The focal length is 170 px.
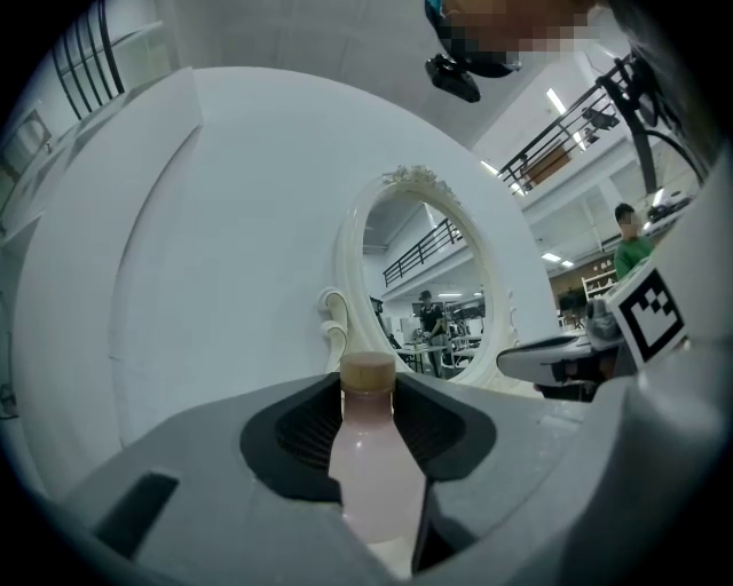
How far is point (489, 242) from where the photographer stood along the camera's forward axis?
0.53 m

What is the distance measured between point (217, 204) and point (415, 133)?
99.0 centimetres

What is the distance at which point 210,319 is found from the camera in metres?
0.27

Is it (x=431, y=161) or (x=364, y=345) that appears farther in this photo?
(x=431, y=161)

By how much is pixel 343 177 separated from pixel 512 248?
0.82m

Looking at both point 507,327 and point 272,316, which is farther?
point 507,327

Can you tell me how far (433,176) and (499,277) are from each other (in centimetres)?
41.0

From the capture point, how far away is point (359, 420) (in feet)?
0.32

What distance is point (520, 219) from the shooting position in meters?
0.88

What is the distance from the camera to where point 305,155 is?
0.44 meters

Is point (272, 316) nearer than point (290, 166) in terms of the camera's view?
Yes

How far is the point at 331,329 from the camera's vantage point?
0.29 metres

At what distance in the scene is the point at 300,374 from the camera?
29.8 centimetres

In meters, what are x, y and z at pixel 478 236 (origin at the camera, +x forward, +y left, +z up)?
(0.534, -0.394, 0.192)

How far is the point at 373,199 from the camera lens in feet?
1.37

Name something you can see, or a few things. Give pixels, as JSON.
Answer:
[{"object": "bottle", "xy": [369, 458]}]

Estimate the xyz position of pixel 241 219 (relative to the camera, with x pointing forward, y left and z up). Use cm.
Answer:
(33.5, 29.2, 16.7)

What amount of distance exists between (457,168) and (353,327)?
3.187ft
